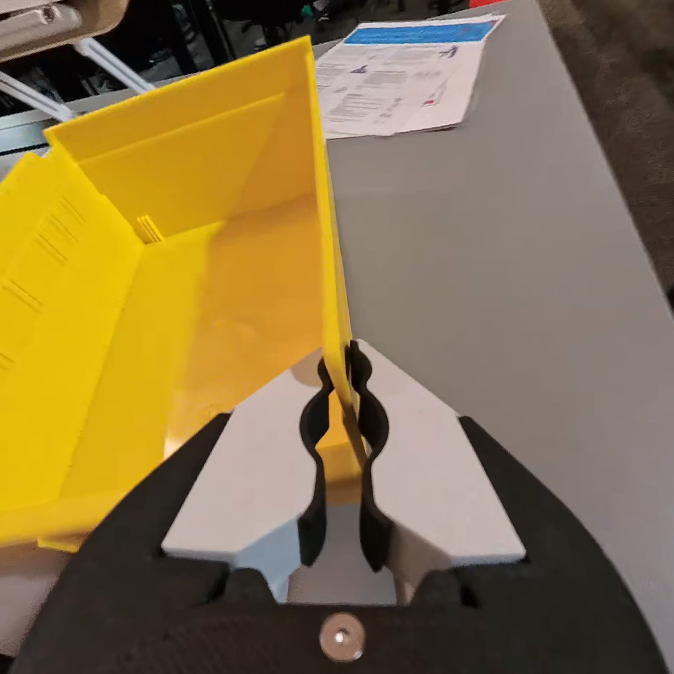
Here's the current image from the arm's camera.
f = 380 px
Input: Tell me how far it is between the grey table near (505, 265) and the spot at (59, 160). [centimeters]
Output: approximately 33.3 centimeters
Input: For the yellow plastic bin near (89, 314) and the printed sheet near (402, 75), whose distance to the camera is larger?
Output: the printed sheet
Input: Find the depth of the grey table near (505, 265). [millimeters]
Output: approximately 254 millimeters
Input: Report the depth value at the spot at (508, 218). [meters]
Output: approximately 0.283 meters
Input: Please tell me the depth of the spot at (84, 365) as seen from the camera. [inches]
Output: approximately 10.3 inches
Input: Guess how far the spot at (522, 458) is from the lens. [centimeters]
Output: approximately 17.4 centimeters
